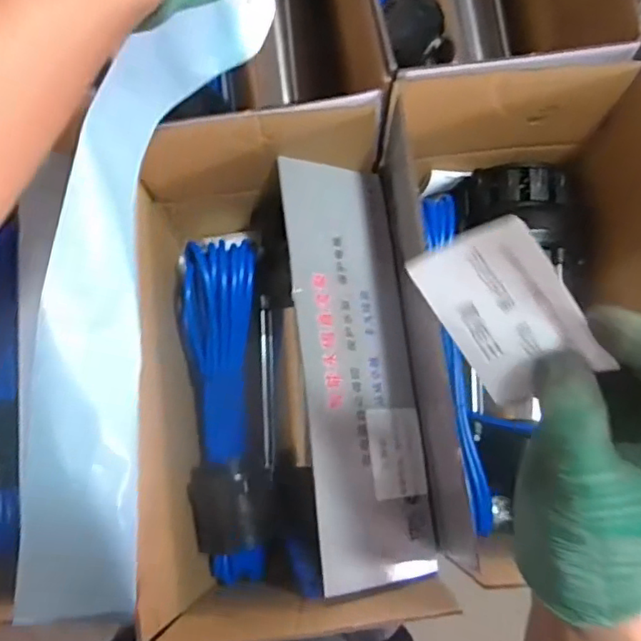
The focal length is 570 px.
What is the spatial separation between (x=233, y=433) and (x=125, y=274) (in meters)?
0.250

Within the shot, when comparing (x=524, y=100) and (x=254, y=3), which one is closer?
(x=254, y=3)

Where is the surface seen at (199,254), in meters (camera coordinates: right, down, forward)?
(-0.119, -0.065, 0.573)

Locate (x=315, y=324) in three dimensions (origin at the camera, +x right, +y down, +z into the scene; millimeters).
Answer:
(-4, 4, 506)

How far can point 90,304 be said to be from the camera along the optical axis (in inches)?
14.83

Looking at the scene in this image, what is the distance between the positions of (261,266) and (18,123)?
1.172ft

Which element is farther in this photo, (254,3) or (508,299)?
(254,3)

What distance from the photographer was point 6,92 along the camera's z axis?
0.255 meters

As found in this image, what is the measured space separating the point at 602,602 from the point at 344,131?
41.8cm

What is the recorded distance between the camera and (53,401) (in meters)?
0.367

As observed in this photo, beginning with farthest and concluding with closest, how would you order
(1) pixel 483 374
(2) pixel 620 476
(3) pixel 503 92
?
1. (3) pixel 503 92
2. (1) pixel 483 374
3. (2) pixel 620 476

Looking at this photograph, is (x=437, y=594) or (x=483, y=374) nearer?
(x=483, y=374)

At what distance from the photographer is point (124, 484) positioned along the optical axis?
390mm

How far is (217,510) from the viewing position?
0.524 m

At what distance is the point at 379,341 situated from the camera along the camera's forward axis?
53.6 centimetres

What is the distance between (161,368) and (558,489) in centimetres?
41.0

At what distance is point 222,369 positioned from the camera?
0.591m

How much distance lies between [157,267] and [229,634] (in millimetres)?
344

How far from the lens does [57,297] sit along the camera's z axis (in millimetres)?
363

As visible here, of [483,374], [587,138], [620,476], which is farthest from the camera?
[587,138]

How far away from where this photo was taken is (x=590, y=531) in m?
0.229

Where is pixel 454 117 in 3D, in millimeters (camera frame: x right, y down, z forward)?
(125, -188, 536)

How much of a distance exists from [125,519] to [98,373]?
0.337ft
